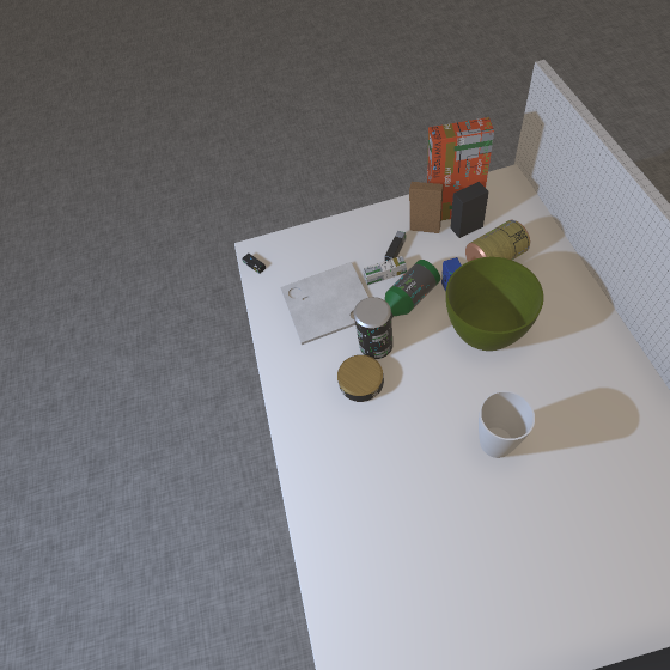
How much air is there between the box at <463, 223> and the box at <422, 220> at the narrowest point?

About 2.2 cm.

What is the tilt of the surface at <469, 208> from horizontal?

About 89°.

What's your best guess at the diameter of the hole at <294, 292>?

About 2.9 cm.

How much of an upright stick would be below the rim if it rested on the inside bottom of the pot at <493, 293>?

About 10.1 cm.

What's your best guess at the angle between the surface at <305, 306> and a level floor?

About 1°.

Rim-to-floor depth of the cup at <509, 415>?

About 11.8 cm.

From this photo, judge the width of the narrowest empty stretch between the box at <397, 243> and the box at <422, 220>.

About 2.8 cm.

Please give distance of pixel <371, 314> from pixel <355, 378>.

About 12.5 cm.

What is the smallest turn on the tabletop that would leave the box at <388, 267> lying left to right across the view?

About 17°.

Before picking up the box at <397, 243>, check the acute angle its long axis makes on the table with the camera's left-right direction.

About 65°.

